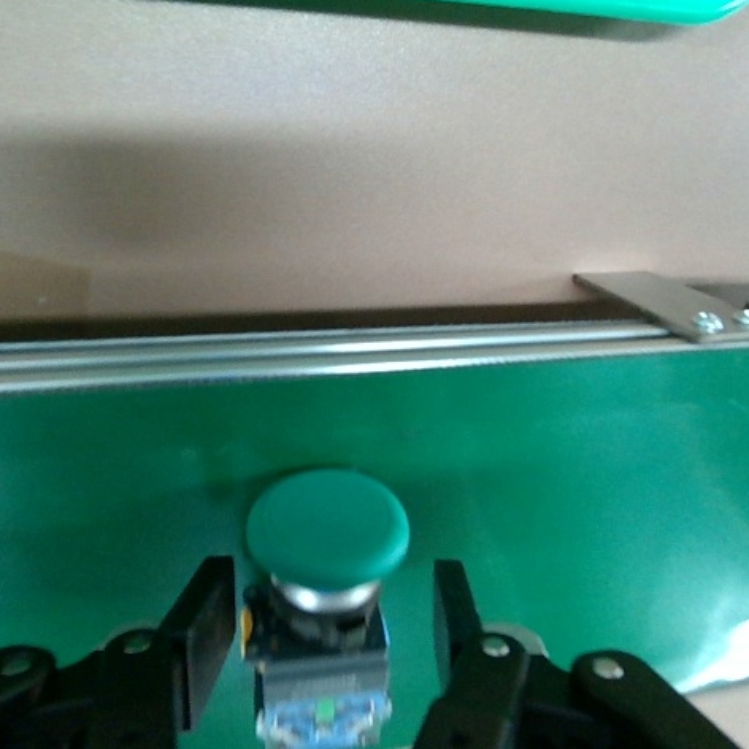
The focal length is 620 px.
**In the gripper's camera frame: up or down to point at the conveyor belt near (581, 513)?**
It has to go up to point at the conveyor belt near (581, 513).

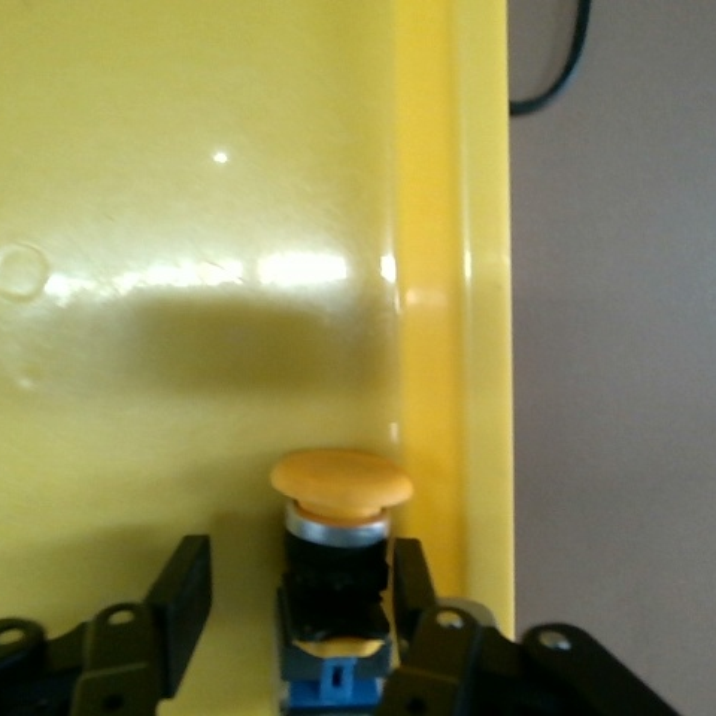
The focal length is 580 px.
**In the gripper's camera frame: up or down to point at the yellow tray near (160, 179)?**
It has to go up to point at the yellow tray near (160, 179).

